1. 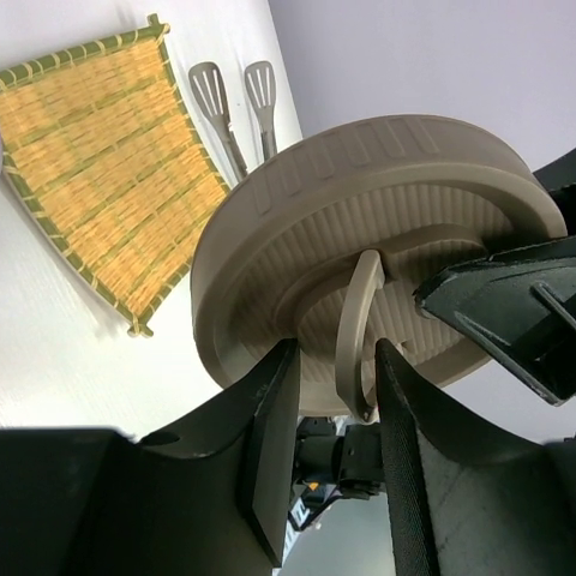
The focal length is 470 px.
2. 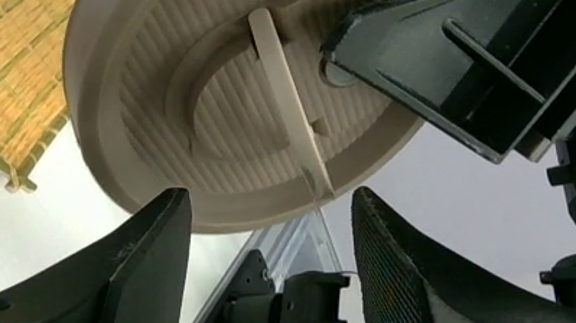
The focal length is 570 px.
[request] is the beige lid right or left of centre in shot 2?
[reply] left
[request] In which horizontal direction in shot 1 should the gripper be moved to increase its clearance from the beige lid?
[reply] left
